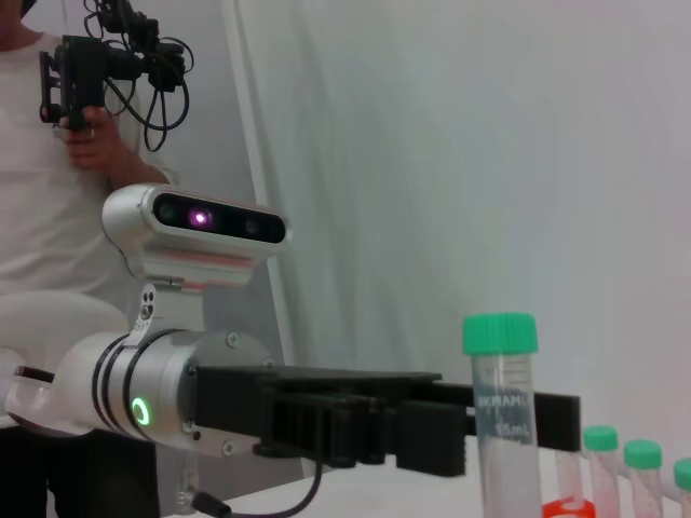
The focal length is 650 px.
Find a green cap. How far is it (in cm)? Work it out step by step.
Location: (641, 453)
Edge pixels: (642, 440), (642, 468)
Apparent span = 468 - 440 = 28 px
Real span: about 1.7 cm
Depth = focal length * real span / apparent span = 650 * 1.7 / 28 = 39.5 cm
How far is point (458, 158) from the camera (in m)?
0.868
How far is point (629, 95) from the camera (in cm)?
58.8
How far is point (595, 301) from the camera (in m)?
0.667
